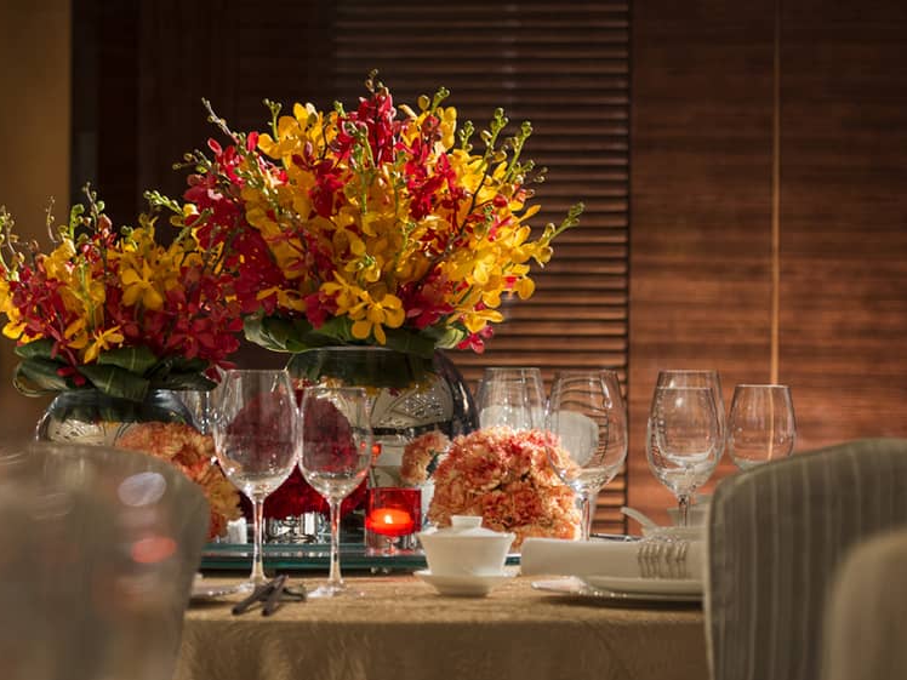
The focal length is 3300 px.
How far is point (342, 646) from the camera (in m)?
3.29
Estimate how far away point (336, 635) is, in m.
3.29
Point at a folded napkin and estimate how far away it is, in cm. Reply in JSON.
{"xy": [608, 559], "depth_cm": 347.5}
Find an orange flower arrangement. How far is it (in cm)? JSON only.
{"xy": [508, 484], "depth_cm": 381.7}
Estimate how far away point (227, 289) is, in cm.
391.6
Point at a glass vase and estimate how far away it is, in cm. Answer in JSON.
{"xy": [106, 416], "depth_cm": 392.4}
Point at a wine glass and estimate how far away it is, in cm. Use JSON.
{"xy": [256, 440], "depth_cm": 336.0}
